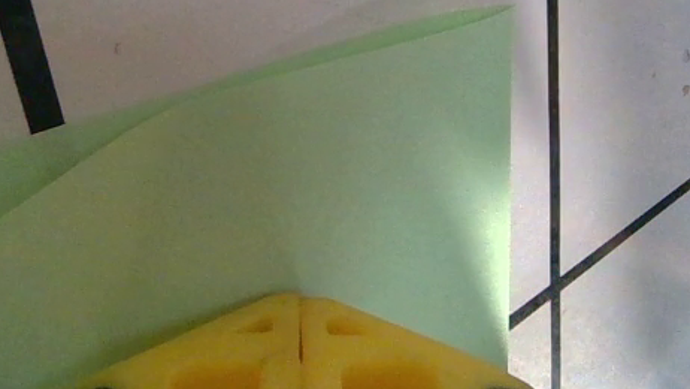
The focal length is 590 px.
How far is the green paper at pixel 341,174 from my fingertips, in inches? Leave out the unit.
Answer:
1.0
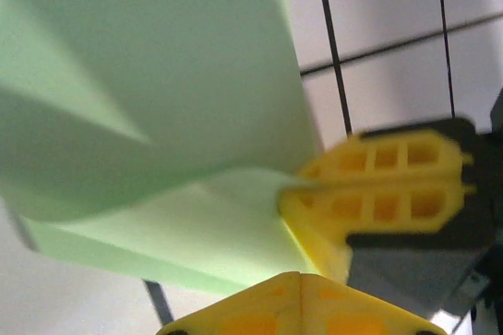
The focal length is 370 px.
How far is the green paper at pixel 149,90 from my fingertips, in inches? Leave out the unit.
Answer:
2.8
